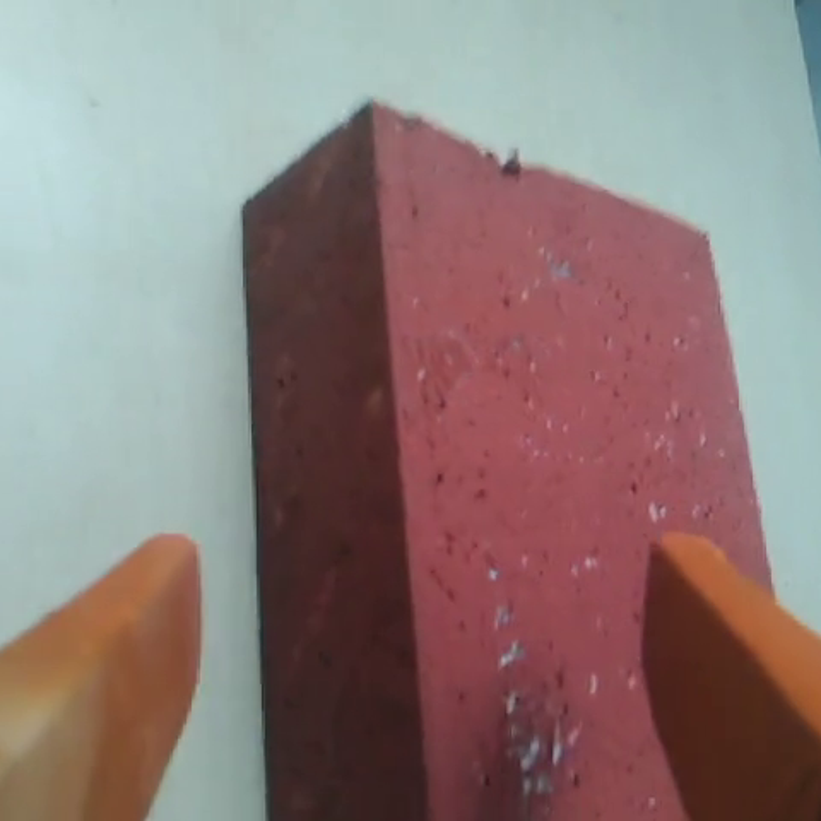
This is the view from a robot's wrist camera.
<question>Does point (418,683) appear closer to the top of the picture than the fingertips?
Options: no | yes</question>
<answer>no</answer>
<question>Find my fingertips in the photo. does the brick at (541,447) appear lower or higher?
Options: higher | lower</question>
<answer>higher</answer>
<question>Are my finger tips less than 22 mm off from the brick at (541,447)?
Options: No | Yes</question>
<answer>No</answer>
